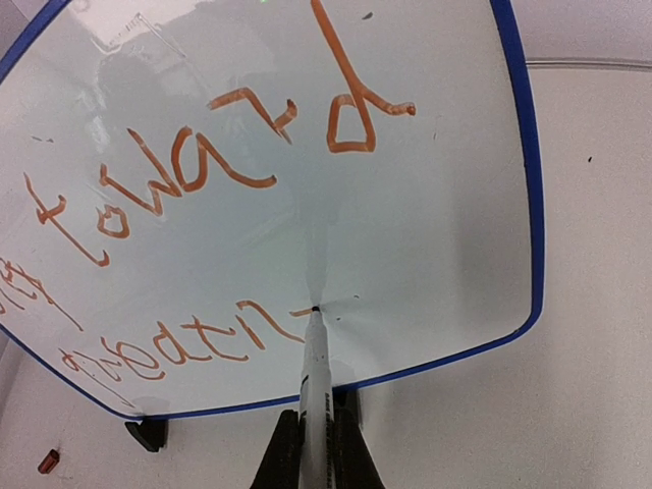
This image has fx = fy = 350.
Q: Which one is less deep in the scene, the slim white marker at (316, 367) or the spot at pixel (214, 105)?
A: The spot at pixel (214, 105)
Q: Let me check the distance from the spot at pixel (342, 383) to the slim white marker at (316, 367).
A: About 7.7 centimeters
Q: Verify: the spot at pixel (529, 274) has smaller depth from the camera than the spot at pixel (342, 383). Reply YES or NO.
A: YES
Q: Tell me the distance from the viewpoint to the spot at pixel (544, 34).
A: About 29.0 centimeters
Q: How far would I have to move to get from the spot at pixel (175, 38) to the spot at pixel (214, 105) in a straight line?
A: About 2.2 centimeters
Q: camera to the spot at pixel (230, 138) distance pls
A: About 9.5 centimeters
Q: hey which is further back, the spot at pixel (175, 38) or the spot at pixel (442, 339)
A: The spot at pixel (442, 339)
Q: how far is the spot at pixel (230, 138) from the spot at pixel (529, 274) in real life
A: About 12.2 centimeters
